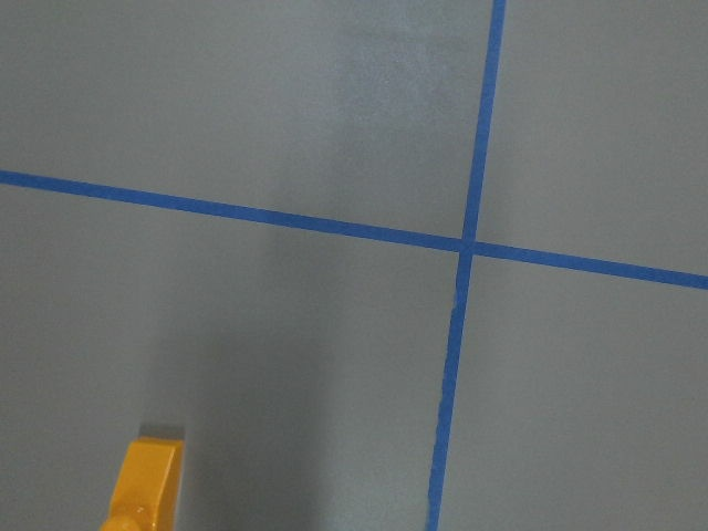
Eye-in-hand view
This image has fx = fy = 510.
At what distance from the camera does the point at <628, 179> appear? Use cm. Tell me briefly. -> From where the picture was taken, the point at <628, 179> is about 38.5 cm away.
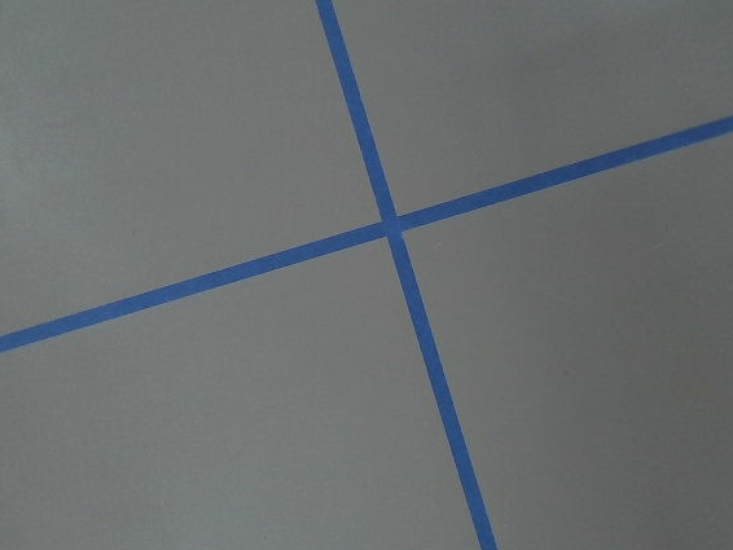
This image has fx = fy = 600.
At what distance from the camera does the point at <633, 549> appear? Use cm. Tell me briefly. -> From where the picture was taken, the point at <633, 549> is about 37.2 cm away.
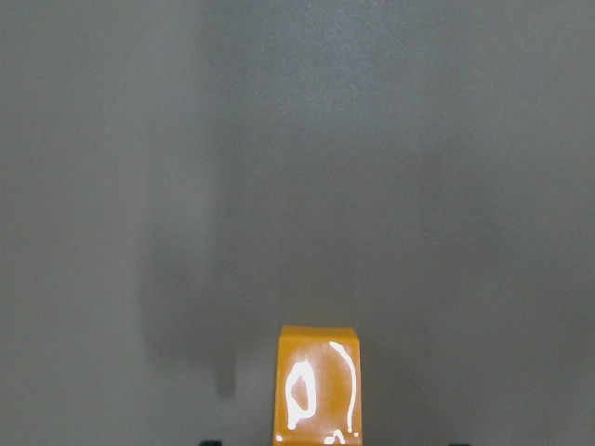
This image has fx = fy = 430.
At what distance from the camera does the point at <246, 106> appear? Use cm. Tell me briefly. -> From where the picture was taken, the point at <246, 106> is about 18.7 cm away.
